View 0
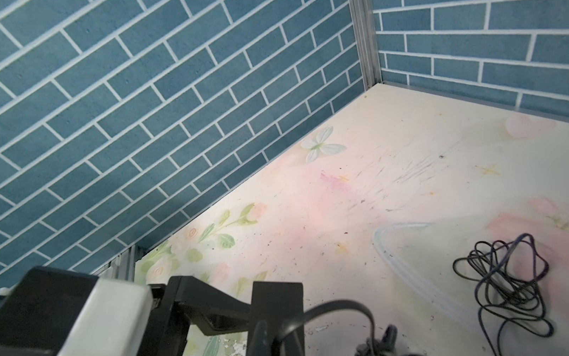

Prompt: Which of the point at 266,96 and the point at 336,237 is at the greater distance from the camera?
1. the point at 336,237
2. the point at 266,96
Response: 2.

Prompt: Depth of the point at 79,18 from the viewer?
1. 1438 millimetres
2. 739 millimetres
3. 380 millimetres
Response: 3.

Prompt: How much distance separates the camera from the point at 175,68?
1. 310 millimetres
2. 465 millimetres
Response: 2.

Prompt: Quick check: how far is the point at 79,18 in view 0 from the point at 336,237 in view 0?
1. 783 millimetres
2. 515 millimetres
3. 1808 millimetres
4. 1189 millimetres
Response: 2.

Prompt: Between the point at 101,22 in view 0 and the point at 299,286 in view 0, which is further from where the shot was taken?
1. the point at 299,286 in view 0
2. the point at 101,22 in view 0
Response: 2.

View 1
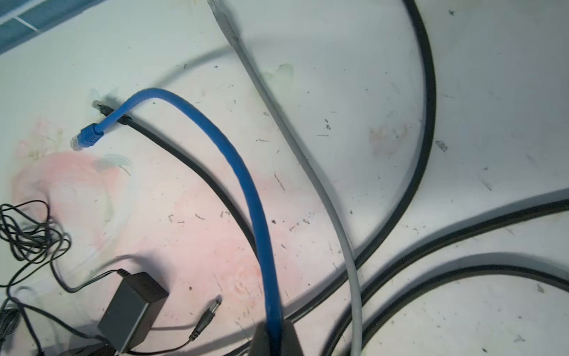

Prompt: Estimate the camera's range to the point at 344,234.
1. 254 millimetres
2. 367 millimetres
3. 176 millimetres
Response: 3.

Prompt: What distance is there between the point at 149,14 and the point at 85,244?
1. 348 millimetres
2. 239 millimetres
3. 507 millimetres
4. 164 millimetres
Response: 2.

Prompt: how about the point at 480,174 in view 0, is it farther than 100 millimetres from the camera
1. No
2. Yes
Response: 2.

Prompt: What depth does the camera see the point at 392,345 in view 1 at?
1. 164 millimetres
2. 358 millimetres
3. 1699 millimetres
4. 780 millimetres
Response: 1.

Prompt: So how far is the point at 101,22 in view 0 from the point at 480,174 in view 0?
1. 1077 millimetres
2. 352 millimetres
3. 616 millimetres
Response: 3.

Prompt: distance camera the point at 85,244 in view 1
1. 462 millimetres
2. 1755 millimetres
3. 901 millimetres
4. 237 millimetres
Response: 4.

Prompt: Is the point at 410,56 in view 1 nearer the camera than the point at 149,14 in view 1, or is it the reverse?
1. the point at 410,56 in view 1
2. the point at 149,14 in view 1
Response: 1.

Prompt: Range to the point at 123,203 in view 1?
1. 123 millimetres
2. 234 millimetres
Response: 2.

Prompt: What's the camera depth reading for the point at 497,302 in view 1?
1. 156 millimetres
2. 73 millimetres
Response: 1.

